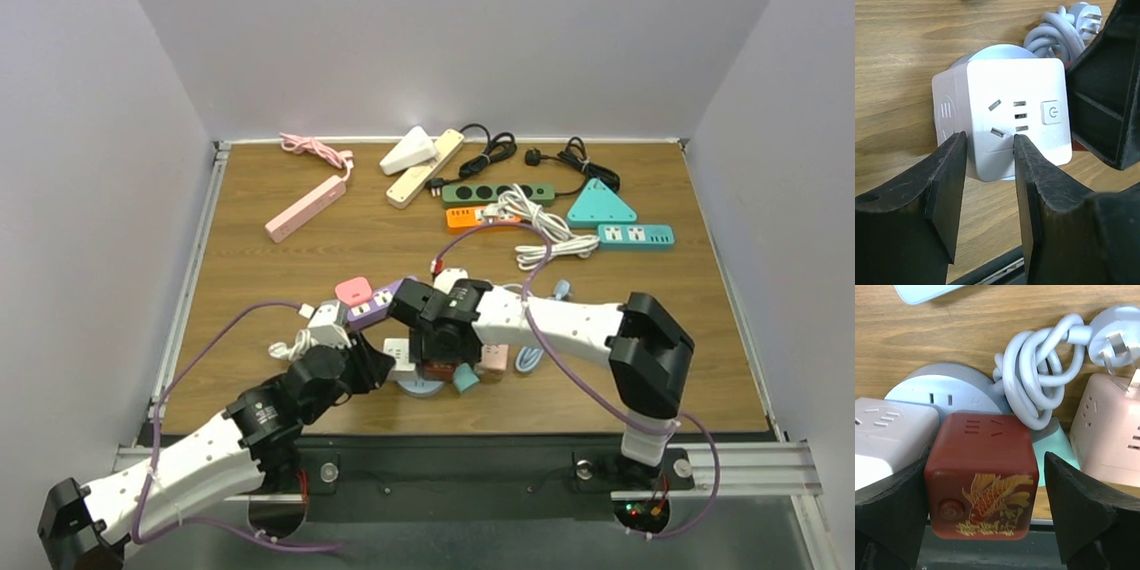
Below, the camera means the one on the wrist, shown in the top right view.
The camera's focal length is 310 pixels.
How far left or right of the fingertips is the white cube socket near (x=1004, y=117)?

right: 0.007 metres

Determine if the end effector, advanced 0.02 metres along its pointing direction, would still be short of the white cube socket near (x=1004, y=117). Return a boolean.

false

